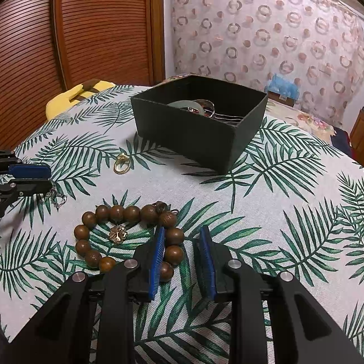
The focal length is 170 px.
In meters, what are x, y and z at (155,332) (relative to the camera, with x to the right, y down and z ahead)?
(-0.017, 0.098, 0.080)

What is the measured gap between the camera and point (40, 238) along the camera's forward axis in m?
0.120

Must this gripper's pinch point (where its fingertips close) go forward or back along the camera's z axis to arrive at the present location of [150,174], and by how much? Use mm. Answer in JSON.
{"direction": "forward", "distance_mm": 45}

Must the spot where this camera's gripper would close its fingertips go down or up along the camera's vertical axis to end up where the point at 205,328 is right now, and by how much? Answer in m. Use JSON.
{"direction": "down", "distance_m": 0.053}

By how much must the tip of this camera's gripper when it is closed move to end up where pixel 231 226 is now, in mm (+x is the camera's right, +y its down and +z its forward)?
(40, -6, 5)

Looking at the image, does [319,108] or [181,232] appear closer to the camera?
[181,232]

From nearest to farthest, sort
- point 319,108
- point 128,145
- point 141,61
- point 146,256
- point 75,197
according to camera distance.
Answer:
point 146,256 < point 75,197 < point 128,145 < point 141,61 < point 319,108

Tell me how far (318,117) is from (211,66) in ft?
4.567

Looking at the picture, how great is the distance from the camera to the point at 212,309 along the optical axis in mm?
90

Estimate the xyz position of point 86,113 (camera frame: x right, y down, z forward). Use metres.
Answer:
(-0.195, -0.144, 0.297)

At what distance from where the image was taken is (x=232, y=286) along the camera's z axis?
6.5 cm

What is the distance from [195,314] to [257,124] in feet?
0.696

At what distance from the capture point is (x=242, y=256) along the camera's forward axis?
115 mm

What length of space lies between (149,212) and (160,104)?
0.343 ft

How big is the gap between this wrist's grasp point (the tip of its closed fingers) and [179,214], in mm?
20

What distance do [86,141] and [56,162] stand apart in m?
0.055

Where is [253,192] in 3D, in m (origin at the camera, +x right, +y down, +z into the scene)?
(0.068, 0.010, 0.155)

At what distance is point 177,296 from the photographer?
98mm

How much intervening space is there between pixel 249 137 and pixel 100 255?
191 mm

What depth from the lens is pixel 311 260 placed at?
0.343 ft

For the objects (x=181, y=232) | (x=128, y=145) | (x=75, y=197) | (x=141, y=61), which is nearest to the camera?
(x=181, y=232)

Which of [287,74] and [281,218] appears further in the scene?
[287,74]

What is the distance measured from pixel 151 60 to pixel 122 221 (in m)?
1.390

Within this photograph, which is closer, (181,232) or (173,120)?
(181,232)

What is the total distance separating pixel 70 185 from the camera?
0.166 metres

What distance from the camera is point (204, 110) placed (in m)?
0.215

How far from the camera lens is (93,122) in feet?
0.864
